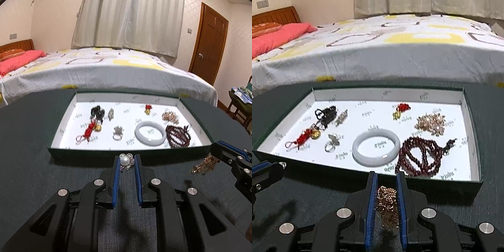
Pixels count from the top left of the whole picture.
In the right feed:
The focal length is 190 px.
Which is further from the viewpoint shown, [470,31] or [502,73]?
[470,31]

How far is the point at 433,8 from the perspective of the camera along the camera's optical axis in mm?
1487

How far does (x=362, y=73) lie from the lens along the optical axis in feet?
1.852

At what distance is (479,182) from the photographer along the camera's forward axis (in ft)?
0.528

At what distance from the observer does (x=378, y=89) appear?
0.369 metres

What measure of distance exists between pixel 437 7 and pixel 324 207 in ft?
6.172

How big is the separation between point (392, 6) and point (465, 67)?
1.496 meters

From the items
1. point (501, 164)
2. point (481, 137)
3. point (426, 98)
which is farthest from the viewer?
point (426, 98)

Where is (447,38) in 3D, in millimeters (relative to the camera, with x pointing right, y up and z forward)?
(221, 282, 522)

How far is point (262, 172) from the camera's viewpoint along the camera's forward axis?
143mm

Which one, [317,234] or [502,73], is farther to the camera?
[502,73]

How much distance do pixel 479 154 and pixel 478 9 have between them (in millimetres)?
1792

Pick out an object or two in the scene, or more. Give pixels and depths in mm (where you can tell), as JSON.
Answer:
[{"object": "white bangle", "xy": [375, 148]}, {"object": "green tray", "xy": [474, 154], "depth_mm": 208}, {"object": "red tassel charm", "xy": [302, 137], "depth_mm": 303}]

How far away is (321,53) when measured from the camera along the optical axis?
60.0cm

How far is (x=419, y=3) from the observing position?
146.3 cm

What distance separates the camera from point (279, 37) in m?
1.212

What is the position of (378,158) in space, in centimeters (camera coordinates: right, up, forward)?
(0.0, -4.2, 24.4)

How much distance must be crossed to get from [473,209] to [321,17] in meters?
2.342
